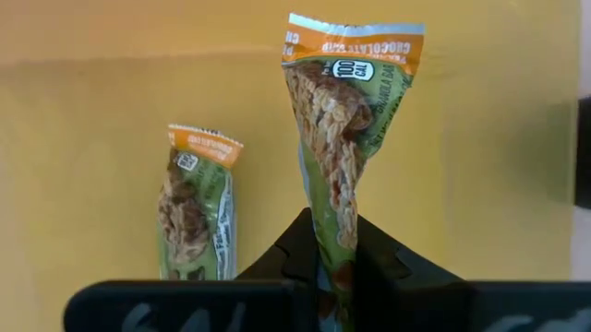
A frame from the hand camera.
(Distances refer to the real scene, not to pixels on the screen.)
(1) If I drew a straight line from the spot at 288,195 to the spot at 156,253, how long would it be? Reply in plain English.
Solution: They're about 7.5 cm apart.
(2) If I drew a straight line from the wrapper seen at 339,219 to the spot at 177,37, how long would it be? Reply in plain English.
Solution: They're about 12.6 cm apart.
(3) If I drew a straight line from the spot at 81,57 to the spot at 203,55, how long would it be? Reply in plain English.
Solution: They're about 5.4 cm apart.
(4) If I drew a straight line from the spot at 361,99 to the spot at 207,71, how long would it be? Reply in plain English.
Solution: They're about 10.2 cm apart.
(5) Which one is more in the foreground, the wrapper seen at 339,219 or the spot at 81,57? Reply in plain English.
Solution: The wrapper seen at 339,219, I think.
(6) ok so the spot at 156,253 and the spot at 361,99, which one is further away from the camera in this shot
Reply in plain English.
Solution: That would be the spot at 156,253.
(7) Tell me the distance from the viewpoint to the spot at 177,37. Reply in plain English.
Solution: Its depth is about 14.5 cm.
